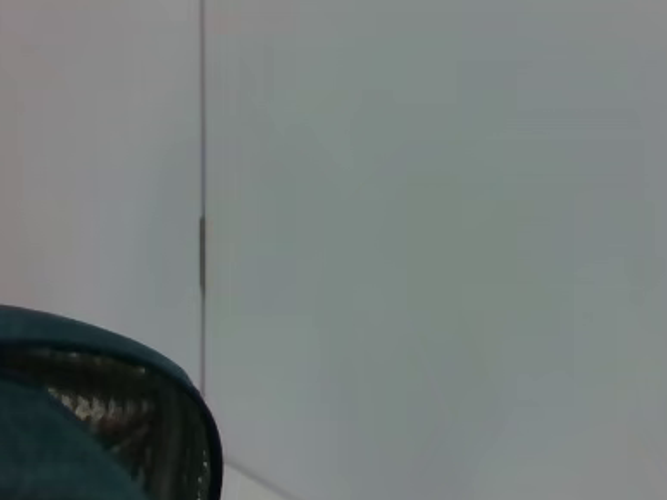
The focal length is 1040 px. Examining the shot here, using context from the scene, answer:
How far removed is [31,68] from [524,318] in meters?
0.470

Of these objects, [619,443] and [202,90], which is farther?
[202,90]

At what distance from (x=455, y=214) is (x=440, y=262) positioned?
2.4cm

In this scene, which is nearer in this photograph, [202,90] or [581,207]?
[581,207]

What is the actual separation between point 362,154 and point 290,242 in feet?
0.239

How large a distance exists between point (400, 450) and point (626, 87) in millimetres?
209

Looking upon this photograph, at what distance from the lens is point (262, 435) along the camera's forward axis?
576 millimetres

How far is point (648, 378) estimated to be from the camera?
38.1 cm

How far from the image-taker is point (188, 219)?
61.1 centimetres

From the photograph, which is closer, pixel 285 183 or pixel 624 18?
pixel 624 18

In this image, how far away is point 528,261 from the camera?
41.7 cm

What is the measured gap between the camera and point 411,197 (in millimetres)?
465

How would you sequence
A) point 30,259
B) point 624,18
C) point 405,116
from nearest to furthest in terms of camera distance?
point 624,18
point 405,116
point 30,259

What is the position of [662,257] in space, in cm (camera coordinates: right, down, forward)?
(11.9, 0.3, 37.0)

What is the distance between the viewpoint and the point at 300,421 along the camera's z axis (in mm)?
548

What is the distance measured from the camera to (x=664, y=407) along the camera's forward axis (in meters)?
0.377

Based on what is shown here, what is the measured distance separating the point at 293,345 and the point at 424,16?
0.188 meters

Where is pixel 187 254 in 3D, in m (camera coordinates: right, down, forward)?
(-0.085, 0.003, 0.616)

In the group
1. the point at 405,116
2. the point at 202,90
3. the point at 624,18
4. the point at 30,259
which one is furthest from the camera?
the point at 30,259

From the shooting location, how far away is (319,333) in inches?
20.69

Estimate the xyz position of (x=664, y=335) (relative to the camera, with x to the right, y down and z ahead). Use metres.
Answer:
(0.121, 0.031, 0.373)

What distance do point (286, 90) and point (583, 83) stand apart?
7.17 inches

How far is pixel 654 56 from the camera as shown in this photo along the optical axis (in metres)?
0.363
